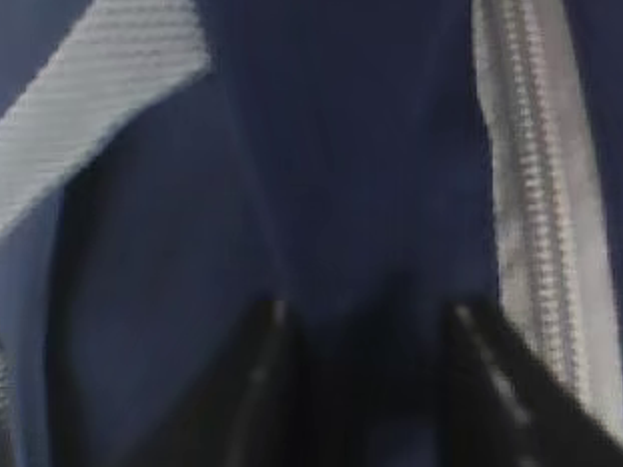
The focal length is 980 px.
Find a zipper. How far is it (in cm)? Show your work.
Position in the image: (513, 61)
Edge pixels: (475, 67), (572, 45)
Apparent size = sqrt((572 - 475)^2 + (67 - 45)^2) = 99 px
Physical size: about 1.3 cm
Depth = focal length * physical size / apparent size = 980 * 1.3 / 99 = 12.9 cm
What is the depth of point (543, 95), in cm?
12.3
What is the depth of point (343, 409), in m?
0.11
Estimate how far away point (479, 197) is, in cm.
12.2
